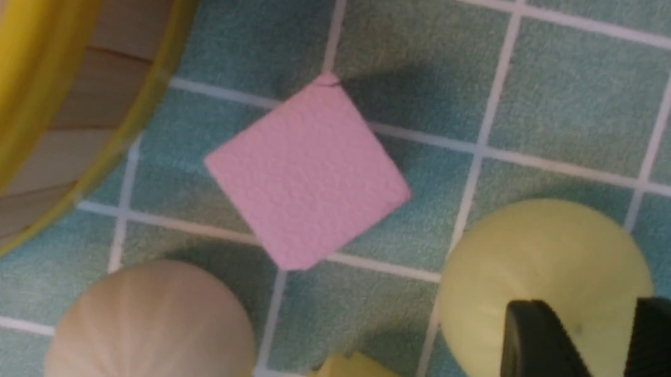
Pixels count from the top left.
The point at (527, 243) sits 5.3 inches from the camera.
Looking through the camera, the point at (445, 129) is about 6.4 inches away.
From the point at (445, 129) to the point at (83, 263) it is 4.4 inches.
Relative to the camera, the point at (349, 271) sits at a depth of 6.6 inches.
